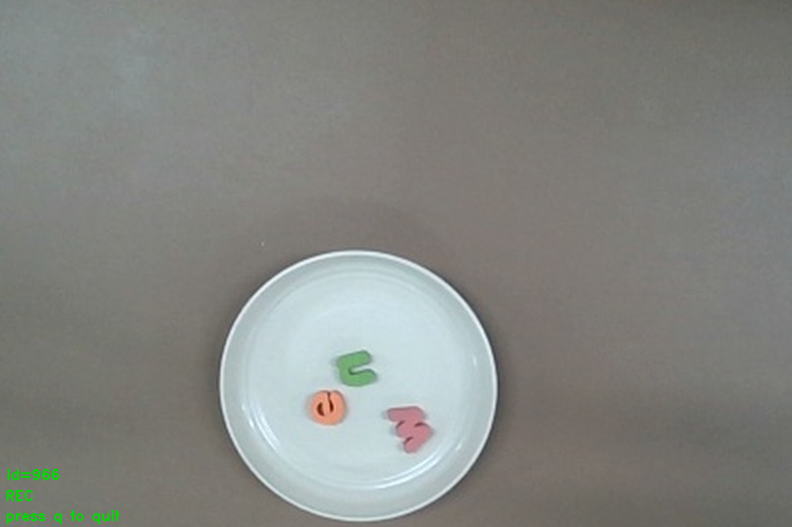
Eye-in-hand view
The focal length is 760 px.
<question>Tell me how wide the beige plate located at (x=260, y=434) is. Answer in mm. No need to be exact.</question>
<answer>200mm.</answer>
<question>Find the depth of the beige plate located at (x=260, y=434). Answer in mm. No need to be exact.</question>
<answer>563mm.</answer>
